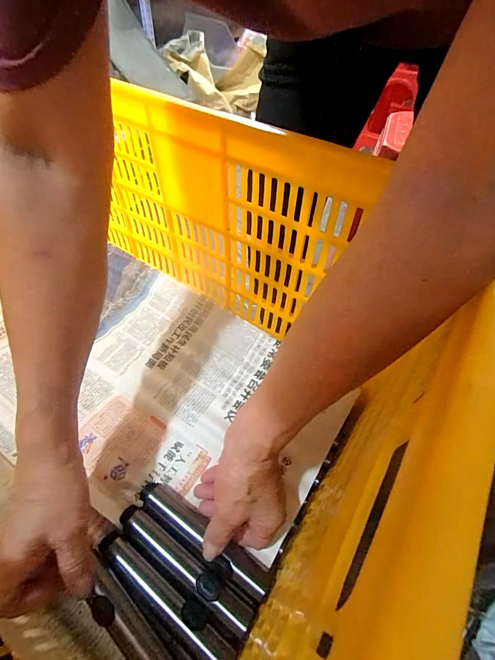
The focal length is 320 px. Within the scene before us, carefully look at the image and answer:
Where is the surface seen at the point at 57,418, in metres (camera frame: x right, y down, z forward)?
(-0.150, 0.070, 0.250)

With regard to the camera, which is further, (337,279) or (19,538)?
(19,538)

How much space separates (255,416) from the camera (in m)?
0.250

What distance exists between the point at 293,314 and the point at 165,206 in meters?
0.218

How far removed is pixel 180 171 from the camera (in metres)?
0.351

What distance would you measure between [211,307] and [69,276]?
9.56 inches

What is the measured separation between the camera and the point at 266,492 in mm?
267

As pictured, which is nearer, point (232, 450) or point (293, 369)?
point (293, 369)

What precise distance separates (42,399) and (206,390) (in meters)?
0.199

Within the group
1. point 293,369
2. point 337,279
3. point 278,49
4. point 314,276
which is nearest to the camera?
point 337,279

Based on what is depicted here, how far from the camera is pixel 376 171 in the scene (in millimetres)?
231

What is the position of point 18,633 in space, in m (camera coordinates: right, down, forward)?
(-0.177, 0.234, 0.244)

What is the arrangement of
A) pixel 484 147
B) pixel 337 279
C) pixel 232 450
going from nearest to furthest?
pixel 484 147
pixel 337 279
pixel 232 450

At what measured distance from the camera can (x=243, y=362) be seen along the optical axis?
42.9 cm

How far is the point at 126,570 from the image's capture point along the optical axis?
0.285 meters

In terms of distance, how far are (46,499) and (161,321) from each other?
0.872 ft

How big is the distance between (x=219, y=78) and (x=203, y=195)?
71.41 inches

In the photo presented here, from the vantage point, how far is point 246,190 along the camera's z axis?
1.048 ft

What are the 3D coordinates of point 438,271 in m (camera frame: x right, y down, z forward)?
(0.090, -0.027, 0.149)

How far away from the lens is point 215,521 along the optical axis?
278mm

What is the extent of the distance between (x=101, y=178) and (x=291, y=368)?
0.668ft

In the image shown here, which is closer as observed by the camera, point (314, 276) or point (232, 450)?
point (232, 450)

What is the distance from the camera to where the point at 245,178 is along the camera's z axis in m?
0.311
